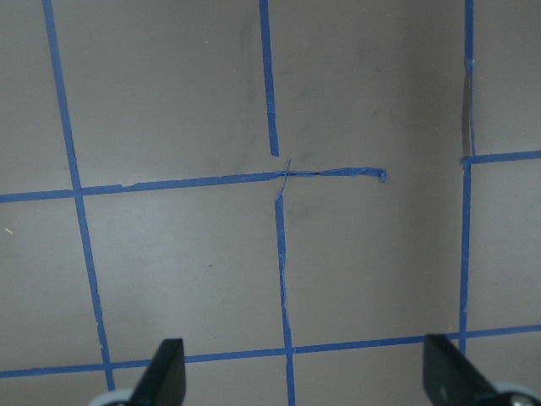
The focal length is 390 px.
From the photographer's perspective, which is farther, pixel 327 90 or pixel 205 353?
pixel 205 353

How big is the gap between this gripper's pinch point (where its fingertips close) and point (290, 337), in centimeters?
38.4

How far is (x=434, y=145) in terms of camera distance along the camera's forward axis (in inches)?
18.92

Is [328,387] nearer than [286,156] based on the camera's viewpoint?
No

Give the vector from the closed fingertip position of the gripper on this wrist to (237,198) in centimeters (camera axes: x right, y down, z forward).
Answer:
(-5.5, -6.5, 32.6)

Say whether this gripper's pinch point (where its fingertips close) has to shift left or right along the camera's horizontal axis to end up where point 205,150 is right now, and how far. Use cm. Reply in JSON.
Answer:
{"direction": "left", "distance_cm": 9.2}

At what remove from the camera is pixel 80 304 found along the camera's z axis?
19.95 inches

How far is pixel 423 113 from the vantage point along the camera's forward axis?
473mm

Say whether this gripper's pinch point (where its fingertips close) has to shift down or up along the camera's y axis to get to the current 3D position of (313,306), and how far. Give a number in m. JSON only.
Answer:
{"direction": "down", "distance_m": 0.077}

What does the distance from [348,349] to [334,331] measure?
0.033 meters

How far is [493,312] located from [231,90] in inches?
17.65

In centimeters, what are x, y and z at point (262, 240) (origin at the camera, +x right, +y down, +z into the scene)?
(-1.2, 4.6, 49.8)

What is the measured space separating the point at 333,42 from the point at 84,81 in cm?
29.2

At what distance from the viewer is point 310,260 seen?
0.505 meters

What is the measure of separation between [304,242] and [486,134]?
259 millimetres

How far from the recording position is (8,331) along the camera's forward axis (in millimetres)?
511

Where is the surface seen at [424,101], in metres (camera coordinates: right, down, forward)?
(0.183, -0.124, 0.470)

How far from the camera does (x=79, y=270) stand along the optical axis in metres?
0.498

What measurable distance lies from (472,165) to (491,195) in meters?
0.048

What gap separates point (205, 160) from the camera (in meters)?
0.476

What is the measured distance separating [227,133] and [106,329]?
0.992 ft

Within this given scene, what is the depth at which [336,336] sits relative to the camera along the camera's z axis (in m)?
0.526

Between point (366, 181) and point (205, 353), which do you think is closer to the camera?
point (366, 181)

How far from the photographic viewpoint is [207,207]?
488 mm

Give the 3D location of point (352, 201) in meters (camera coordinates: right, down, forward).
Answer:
(0.102, -0.003, 0.492)
